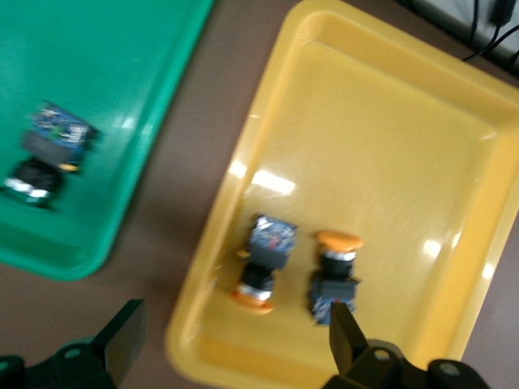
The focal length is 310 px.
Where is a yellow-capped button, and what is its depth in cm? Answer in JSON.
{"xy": [336, 241], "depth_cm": 27.5}
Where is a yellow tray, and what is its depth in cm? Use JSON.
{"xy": [377, 138], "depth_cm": 29.7}
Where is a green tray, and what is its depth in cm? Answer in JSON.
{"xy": [105, 60], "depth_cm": 25.4}
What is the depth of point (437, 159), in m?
0.308
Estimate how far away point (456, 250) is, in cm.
31.3
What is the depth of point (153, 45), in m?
0.258
